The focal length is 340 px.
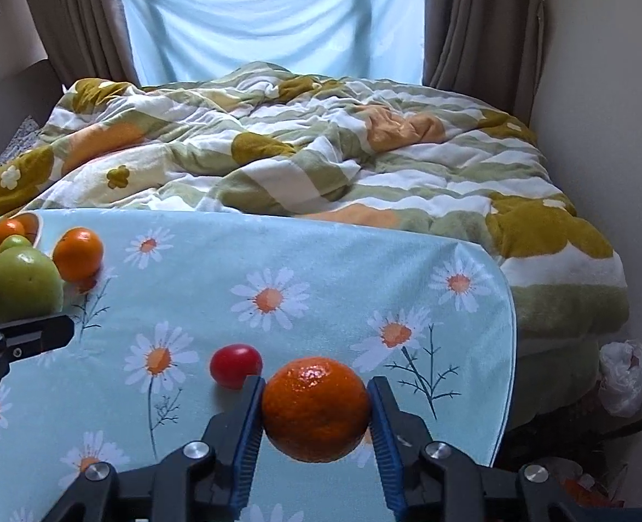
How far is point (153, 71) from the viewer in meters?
1.330

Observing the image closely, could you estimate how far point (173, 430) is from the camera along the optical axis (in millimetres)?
186

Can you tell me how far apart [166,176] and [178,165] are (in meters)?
0.037

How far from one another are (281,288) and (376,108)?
712 mm

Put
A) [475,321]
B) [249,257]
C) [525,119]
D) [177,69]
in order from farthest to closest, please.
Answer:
1. [177,69]
2. [525,119]
3. [249,257]
4. [475,321]

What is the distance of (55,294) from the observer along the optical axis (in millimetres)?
133

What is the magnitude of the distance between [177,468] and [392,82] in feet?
4.151

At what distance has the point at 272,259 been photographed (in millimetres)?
285

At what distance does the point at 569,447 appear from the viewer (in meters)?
0.496

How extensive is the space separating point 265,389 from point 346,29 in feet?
4.876

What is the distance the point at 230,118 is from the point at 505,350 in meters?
0.844

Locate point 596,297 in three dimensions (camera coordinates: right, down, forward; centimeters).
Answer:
(39.2, 3.6, 35.5)

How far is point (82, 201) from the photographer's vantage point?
0.666 metres

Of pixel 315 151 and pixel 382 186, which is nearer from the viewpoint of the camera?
pixel 315 151

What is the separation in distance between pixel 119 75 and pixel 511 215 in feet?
5.341

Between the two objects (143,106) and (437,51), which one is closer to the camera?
(143,106)

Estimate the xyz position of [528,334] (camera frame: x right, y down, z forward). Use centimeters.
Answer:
(28.8, 9.3, 39.1)

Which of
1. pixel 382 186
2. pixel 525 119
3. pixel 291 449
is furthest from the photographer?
pixel 525 119

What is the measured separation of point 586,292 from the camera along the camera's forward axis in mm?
361

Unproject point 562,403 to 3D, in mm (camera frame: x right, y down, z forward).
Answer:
(475, 257, 483)

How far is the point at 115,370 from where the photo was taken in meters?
0.216

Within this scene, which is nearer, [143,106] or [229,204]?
[229,204]

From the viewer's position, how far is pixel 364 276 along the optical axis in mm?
269
